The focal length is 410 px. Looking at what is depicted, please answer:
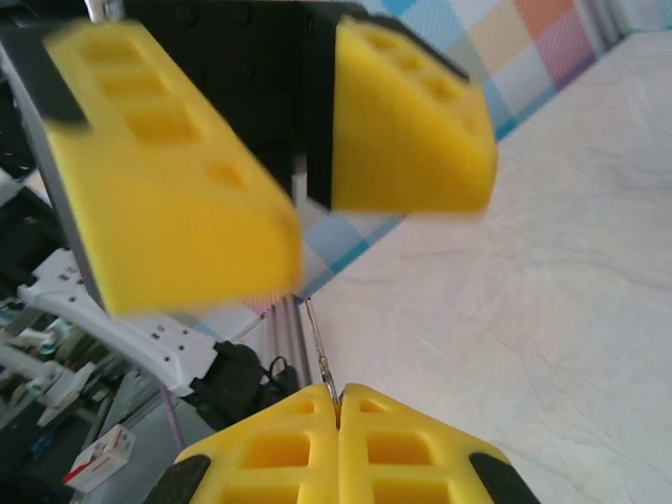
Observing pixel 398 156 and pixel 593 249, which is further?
pixel 593 249

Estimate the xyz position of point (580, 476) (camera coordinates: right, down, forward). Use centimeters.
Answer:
(17.7, 15.8, 29.0)

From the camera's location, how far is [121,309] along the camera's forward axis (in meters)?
0.07

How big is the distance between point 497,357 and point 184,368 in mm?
321

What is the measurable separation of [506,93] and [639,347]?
0.54 m

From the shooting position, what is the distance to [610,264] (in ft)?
1.28

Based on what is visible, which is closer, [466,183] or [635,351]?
[466,183]

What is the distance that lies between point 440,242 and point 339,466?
22.16 inches

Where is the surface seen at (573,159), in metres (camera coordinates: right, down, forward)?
(0.315, -0.123, 0.532)

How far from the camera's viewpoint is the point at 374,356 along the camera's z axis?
1.712ft

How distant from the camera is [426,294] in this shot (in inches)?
21.22

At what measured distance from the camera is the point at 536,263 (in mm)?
454

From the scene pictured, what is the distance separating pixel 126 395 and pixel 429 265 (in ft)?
2.79

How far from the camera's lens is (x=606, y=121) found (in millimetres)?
541

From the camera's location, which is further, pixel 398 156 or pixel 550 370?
pixel 550 370

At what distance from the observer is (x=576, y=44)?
2.335 feet

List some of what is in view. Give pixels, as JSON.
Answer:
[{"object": "key", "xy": [316, 336]}]

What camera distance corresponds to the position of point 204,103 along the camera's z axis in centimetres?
7.1
